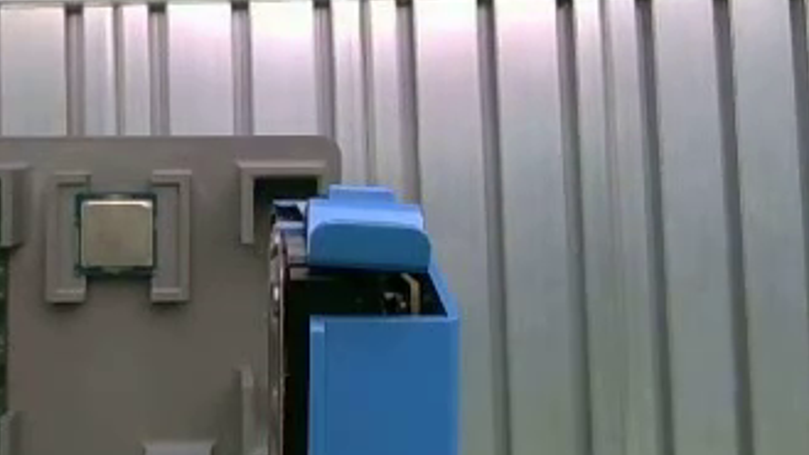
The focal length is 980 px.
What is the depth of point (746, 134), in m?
0.475
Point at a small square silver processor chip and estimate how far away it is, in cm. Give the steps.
Pixel: (111, 220)
Edge pixels: (79, 234), (153, 234)
Apparent span = 153 - 79 = 74 px
Real span ≈ 3.3 cm
Distance = focal length * real span / apparent span = 980 * 3.3 / 74 = 43.7 cm
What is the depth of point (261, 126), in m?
0.462
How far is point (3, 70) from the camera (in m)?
0.456
